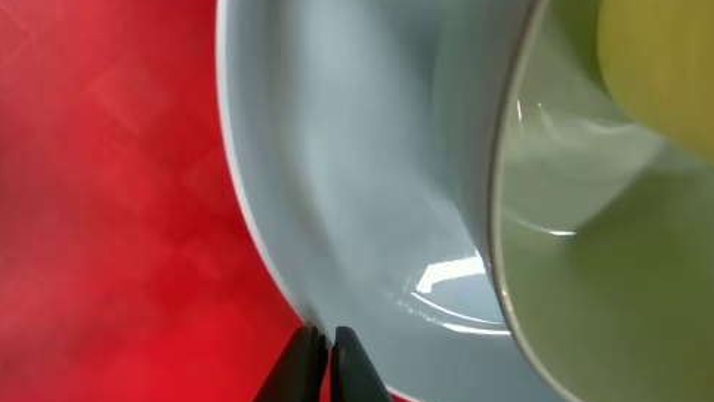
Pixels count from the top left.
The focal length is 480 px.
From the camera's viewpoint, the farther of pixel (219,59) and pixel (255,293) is pixel (255,293).
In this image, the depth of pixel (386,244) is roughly 12 cm.
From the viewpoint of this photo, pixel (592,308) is 12 cm away.
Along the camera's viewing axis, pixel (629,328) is 12 cm out.
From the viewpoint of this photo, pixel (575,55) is 12 cm away.
